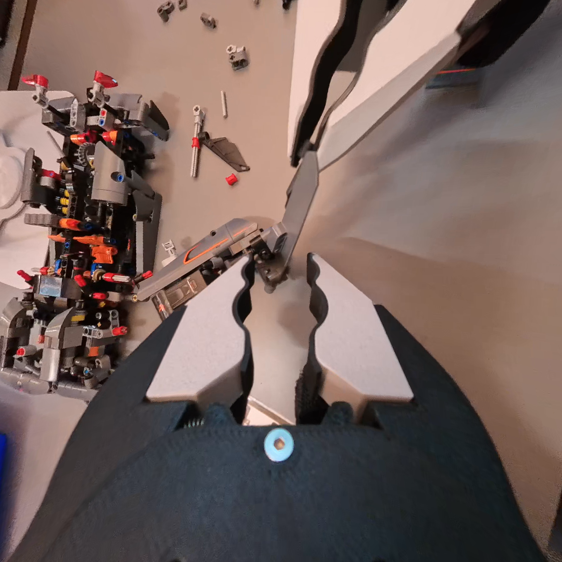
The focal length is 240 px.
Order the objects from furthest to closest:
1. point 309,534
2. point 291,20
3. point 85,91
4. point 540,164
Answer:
point 85,91 → point 291,20 → point 540,164 → point 309,534

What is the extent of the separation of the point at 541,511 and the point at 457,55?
0.798ft

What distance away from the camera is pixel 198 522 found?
0.130 ft

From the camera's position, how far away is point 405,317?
0.534ft

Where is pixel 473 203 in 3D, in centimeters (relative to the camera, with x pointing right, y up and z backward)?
(12.7, 5.1, -15.6)

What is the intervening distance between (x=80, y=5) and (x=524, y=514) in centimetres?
60.2

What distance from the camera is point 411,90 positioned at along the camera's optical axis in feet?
0.282

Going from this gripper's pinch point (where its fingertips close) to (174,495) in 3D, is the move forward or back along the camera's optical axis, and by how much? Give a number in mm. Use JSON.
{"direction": "back", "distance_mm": 109}

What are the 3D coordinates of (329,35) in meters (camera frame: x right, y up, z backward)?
(0.018, 0.090, -0.087)

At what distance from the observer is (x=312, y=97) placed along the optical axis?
97 mm

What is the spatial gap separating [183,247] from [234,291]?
138 millimetres

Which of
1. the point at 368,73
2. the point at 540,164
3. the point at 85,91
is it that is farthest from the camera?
the point at 85,91

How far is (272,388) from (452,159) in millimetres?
210

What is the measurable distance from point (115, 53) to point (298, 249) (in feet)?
0.970

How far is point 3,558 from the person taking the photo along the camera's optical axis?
25.0 cm

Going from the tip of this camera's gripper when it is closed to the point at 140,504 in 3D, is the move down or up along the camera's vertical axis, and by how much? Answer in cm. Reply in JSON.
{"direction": "down", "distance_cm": 5.5}

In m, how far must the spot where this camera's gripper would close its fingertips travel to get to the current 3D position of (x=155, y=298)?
0.106

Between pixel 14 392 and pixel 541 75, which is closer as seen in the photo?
pixel 541 75

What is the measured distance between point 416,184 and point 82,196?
0.277 m

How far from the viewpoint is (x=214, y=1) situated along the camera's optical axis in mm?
221

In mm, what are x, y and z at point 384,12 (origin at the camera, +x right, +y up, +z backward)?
(48, 123, -108)

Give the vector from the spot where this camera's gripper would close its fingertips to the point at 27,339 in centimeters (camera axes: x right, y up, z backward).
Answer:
(-21.6, -6.6, -4.9)

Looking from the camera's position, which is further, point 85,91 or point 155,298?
point 85,91

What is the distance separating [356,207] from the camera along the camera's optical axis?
176mm

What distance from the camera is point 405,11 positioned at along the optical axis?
75 mm

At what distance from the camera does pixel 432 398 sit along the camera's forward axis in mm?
61

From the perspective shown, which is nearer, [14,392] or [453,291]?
[453,291]
